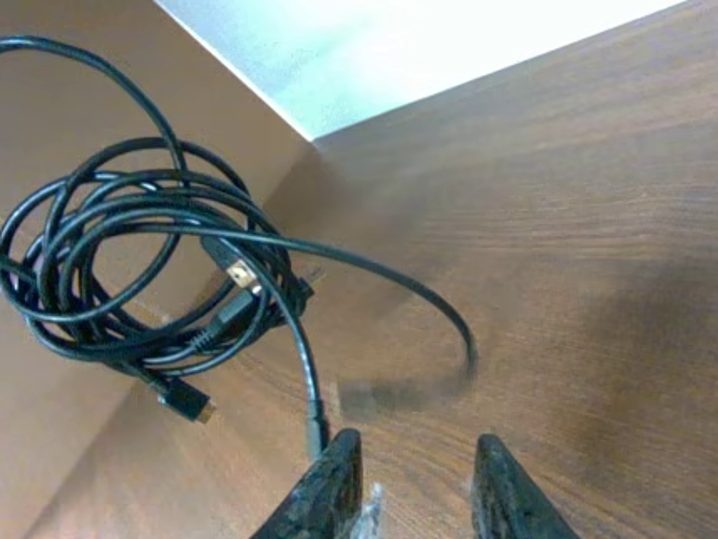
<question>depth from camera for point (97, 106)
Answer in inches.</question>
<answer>around 35.0 inches</answer>
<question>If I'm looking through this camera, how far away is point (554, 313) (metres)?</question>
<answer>around 0.317 metres</answer>
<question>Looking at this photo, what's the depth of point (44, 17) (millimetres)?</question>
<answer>around 851 millimetres</answer>
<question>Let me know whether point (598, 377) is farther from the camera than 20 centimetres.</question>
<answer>yes</answer>
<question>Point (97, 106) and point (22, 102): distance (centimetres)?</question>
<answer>around 9.6 centimetres</answer>
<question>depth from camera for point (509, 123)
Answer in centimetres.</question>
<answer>around 50.5 centimetres</answer>
